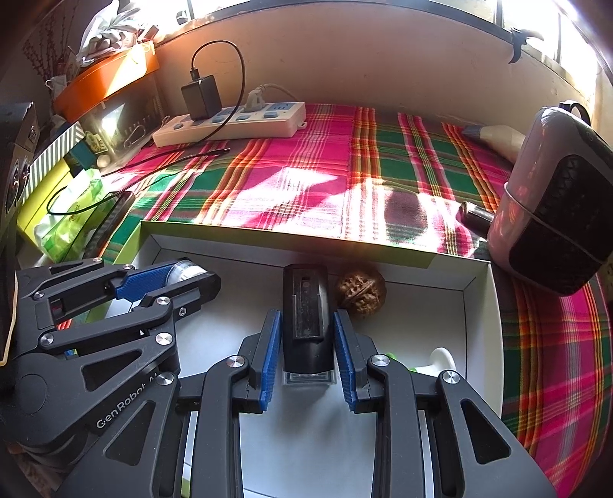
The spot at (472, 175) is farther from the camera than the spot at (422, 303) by 78 mm.
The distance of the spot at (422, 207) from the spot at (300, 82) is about 320 mm.
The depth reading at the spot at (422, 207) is 179 mm.
